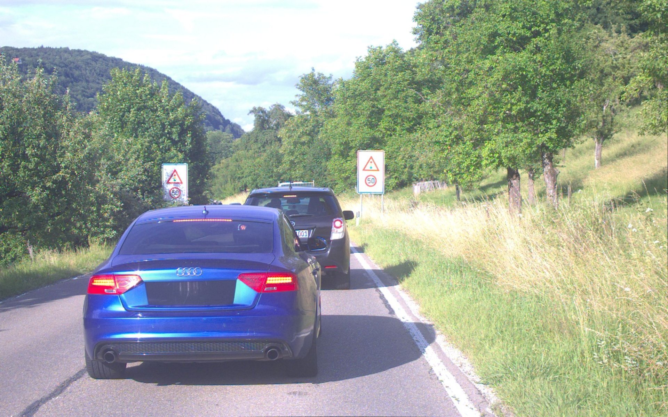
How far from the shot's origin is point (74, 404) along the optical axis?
336 inches

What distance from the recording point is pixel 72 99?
113 feet

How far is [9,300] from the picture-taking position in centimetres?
1905

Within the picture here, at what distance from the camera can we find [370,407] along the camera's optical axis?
843 centimetres

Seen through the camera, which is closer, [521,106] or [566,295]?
[566,295]

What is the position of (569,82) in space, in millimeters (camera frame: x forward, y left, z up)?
(28453, -5659, 2883)

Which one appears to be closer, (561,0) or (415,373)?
(415,373)

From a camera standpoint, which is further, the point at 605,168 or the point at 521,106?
the point at 605,168

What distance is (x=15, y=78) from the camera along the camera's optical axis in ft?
110

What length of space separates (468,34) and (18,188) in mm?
13412

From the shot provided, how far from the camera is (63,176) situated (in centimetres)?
3369

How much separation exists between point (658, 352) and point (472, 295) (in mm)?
7231

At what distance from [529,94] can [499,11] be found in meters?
5.18

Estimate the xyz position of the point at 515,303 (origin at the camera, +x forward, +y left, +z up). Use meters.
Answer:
(13.53, -2.09, -1.12)

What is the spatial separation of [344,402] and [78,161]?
25831 mm

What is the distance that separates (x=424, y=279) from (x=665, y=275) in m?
8.08

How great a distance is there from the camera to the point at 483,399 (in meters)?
8.90

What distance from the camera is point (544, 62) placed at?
90.3ft

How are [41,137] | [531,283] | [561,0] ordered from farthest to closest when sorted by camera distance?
[41,137], [561,0], [531,283]

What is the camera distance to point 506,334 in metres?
11.2

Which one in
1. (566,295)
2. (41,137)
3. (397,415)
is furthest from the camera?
(41,137)

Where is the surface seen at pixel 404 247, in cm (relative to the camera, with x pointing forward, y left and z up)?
(2857, -174, -103)

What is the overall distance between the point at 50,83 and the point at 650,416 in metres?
28.2
